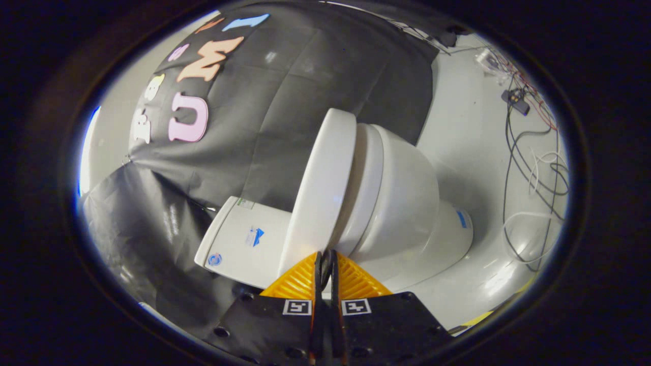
Q1. What's the camera depth reading for the tank at [244, 238] in centimeters? Round it.
A1. Approximately 46 cm.

Q2. How far back from the lens is the surface at [342, 95] in centimeters? Round it.
A2. Roughly 57 cm from the viewpoint.

Q3. Would you say the pale floor at [467, 137] or the surface at [447, 129] is farther from the camera?
A3. The surface at [447, 129] is further away.

